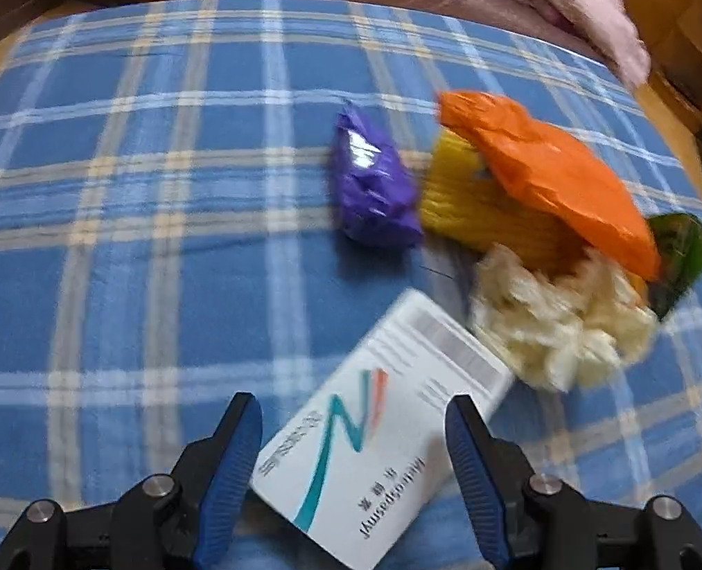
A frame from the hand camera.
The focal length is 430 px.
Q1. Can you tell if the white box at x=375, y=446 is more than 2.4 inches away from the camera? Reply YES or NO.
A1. YES.

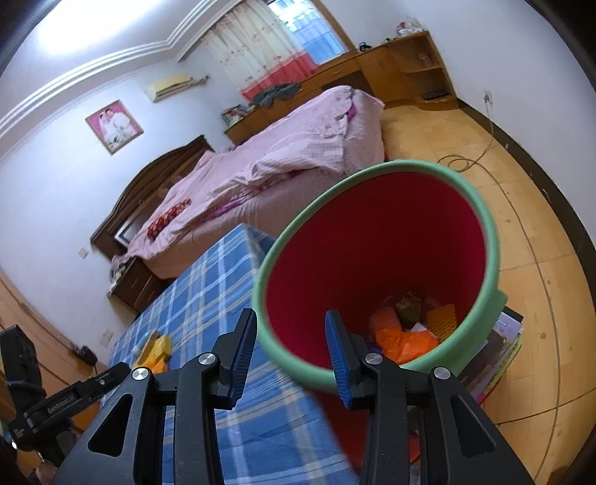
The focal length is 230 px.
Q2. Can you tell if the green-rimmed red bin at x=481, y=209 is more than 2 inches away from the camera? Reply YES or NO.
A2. YES.

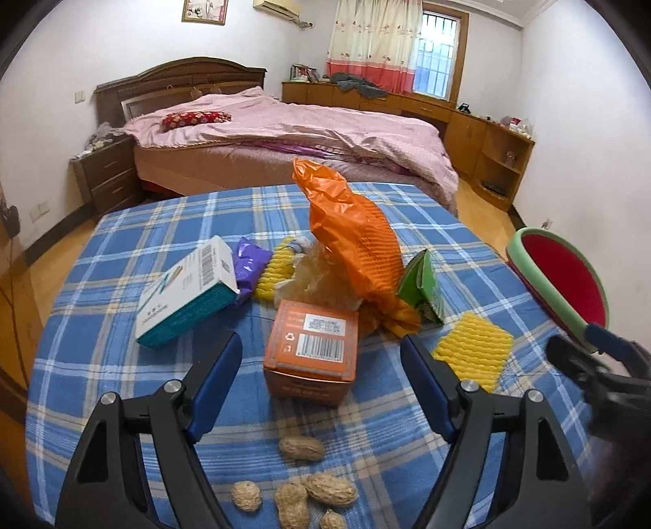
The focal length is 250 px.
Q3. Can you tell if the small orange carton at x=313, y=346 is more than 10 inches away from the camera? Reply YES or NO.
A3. NO.

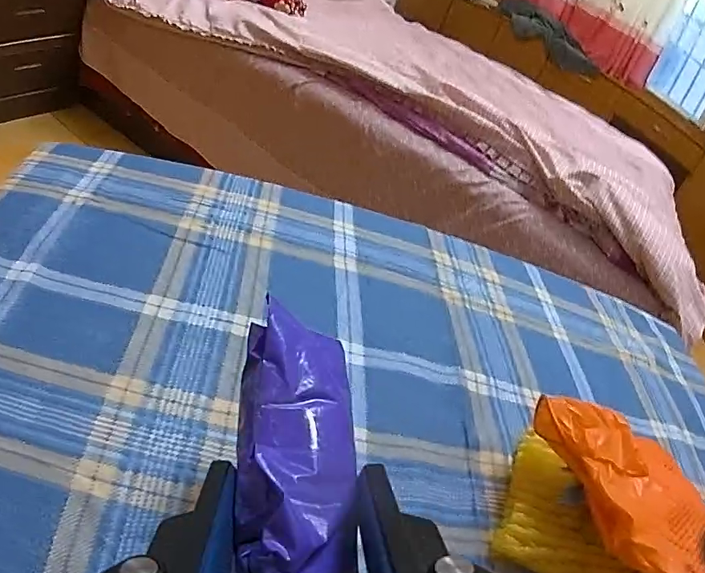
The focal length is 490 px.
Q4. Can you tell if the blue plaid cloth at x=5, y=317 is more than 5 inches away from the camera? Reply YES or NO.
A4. YES.

